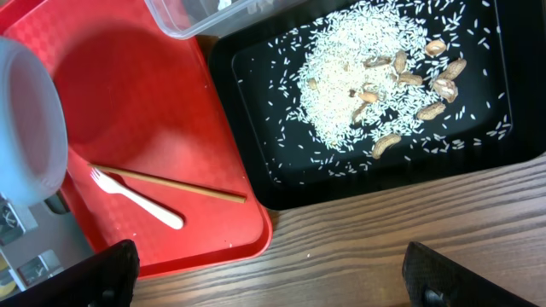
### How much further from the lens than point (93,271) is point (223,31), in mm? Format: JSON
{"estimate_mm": 186}

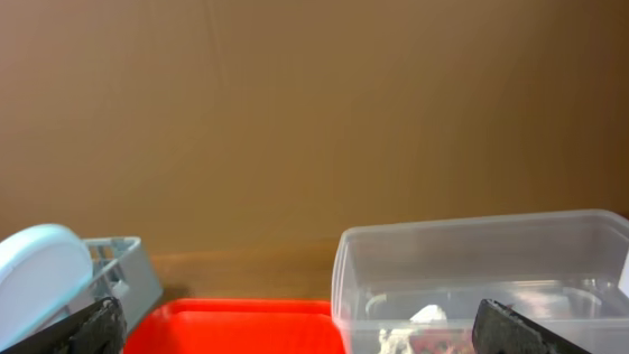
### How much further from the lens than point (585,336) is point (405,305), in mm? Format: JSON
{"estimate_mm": 185}

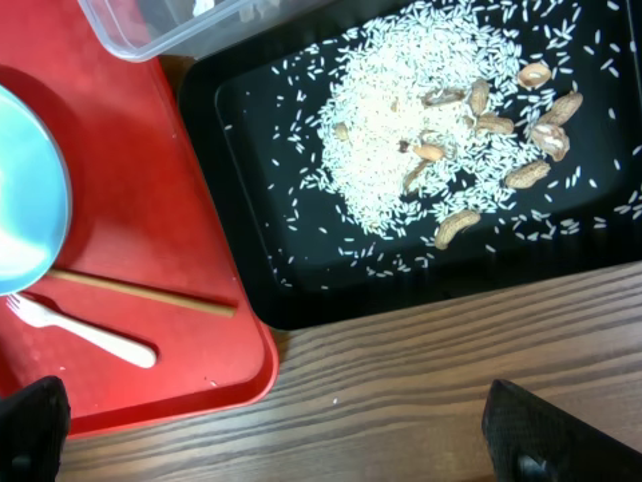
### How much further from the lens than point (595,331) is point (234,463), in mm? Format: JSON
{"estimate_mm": 82}

